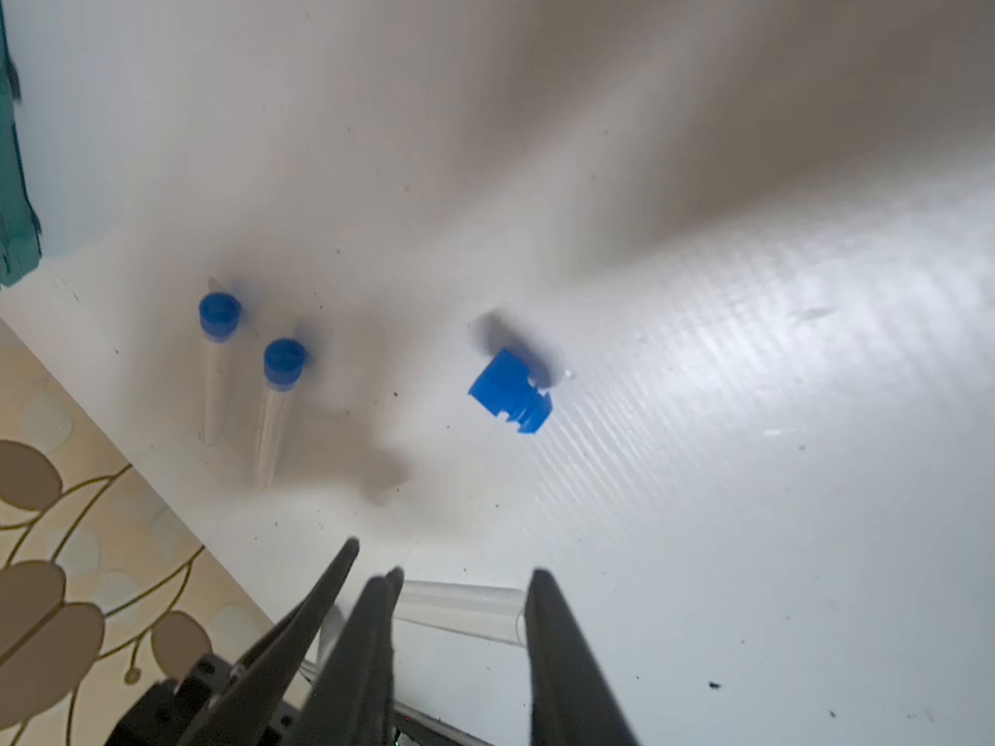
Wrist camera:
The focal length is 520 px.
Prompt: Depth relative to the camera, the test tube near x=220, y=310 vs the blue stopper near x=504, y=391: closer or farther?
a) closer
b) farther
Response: b) farther

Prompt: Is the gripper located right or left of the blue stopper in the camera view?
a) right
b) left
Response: b) left

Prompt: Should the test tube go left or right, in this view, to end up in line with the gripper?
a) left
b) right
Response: b) right

